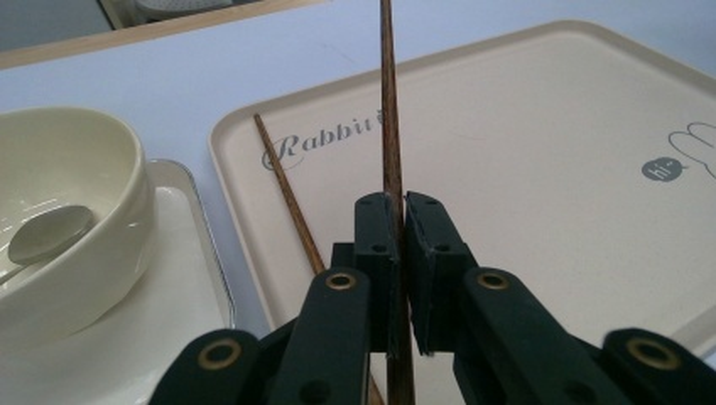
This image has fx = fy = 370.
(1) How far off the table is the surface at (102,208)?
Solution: 1.7 centimeters.
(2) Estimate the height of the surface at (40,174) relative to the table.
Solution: 3.8 centimeters.
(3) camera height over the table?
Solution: 17.5 centimeters.
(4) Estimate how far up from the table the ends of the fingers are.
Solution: 8.3 centimeters.
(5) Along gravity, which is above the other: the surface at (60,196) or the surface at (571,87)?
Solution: The surface at (60,196).
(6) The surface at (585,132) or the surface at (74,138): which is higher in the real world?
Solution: The surface at (74,138).
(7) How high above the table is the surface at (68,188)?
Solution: 2.8 centimeters.
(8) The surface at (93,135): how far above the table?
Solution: 5.6 centimeters.
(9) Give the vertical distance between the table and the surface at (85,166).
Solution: 3.9 centimeters.
